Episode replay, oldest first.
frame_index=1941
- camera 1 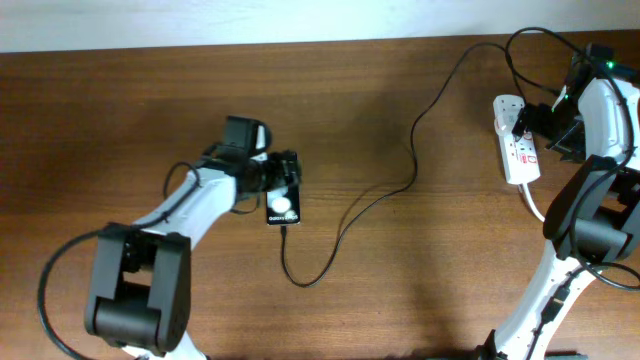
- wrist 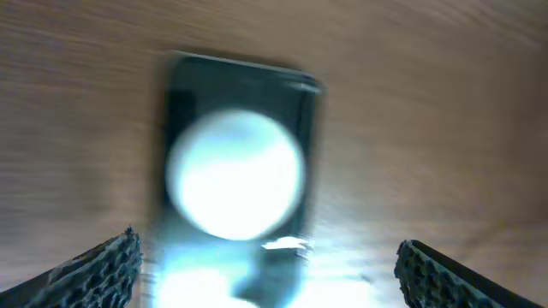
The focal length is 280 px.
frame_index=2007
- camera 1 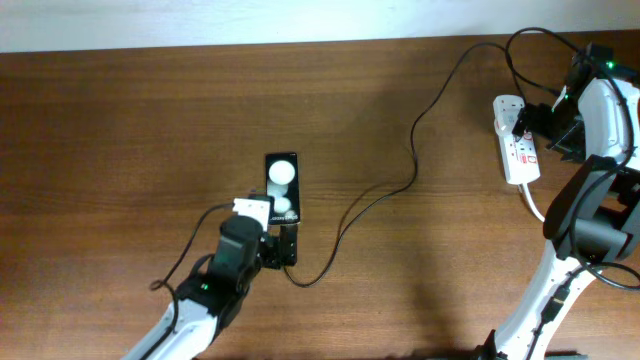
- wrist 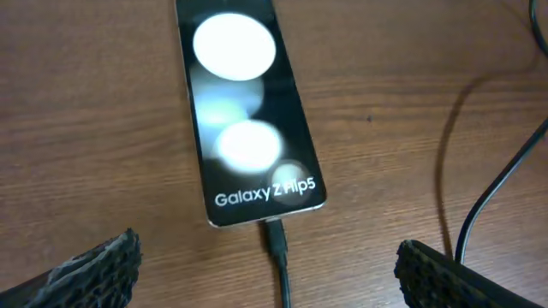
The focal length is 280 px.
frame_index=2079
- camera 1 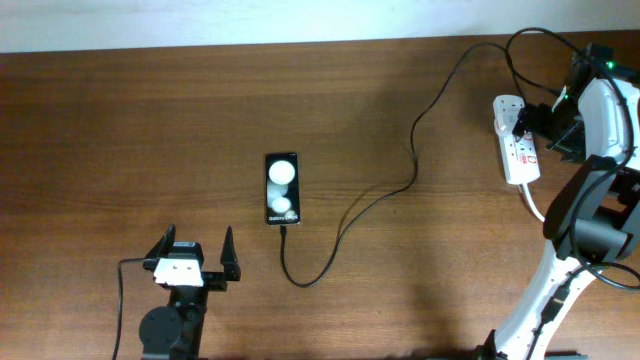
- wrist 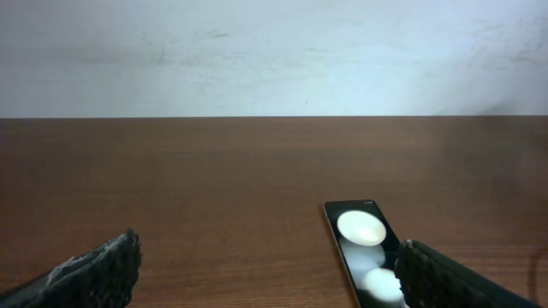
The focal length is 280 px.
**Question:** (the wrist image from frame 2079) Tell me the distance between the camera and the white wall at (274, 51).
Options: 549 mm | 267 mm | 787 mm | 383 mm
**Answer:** 549 mm

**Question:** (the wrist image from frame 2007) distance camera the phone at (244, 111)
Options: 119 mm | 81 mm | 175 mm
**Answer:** 175 mm

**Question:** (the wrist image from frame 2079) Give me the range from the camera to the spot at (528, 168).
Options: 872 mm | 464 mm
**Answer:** 464 mm

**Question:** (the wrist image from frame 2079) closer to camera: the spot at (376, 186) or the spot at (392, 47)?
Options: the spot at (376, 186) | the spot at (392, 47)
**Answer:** the spot at (376, 186)

